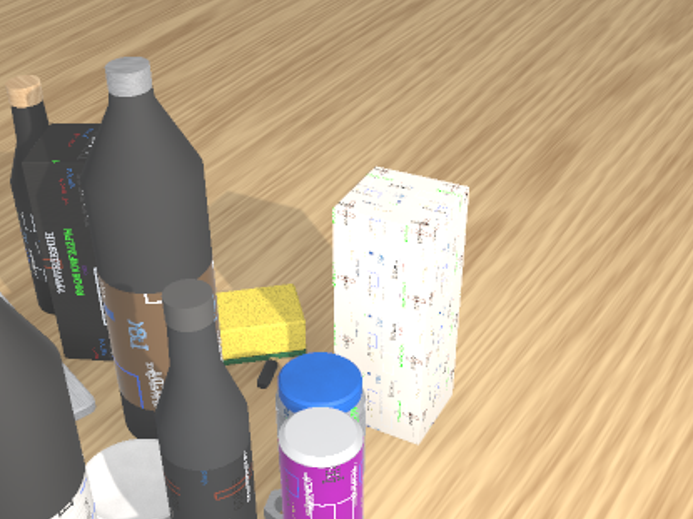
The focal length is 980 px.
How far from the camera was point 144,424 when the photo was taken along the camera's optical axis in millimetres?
771

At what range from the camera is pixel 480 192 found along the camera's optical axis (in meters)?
1.117

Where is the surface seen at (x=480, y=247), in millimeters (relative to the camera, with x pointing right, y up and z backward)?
(134, 11, -1024)

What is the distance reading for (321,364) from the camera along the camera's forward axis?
718 mm

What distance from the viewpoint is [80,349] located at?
2.841 ft

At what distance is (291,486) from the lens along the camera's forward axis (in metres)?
0.608

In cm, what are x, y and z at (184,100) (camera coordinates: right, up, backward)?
(-22.2, 21.8, -133.7)

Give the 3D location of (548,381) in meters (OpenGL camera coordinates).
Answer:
(0.169, -0.104, -0.852)

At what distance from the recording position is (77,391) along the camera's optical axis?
2.687ft

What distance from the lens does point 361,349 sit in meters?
0.761

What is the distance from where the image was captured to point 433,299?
0.719 metres

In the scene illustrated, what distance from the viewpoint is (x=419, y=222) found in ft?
2.246
